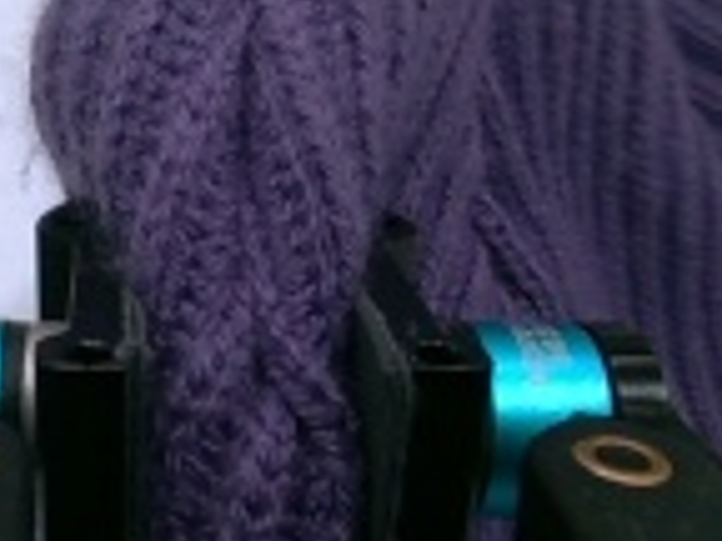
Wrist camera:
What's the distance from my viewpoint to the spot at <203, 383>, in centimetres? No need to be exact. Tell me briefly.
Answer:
The spot at <203, 383> appears at a camera distance of 8 cm.
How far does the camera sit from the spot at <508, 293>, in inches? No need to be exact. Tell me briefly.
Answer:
The estimated depth of the spot at <508, 293> from the camera is 4 in.
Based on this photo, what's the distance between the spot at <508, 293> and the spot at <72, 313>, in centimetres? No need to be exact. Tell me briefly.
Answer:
A string stretched from the spot at <508, 293> to the spot at <72, 313> would measure 5 cm.
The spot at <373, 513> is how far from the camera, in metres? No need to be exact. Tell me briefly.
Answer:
From the lens, the spot at <373, 513> is about 0.08 m away.
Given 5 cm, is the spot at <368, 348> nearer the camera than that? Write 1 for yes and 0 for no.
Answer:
0
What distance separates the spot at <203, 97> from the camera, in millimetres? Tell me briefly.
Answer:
The distance from the camera to the spot at <203, 97> is 84 mm.
